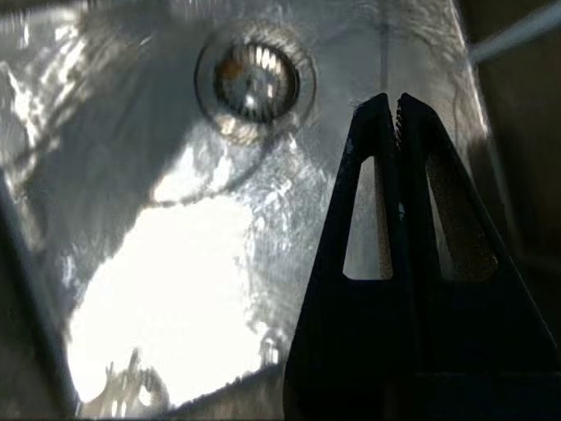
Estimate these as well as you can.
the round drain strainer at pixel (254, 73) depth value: 52.2 cm.
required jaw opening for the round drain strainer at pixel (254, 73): 11.6 cm.
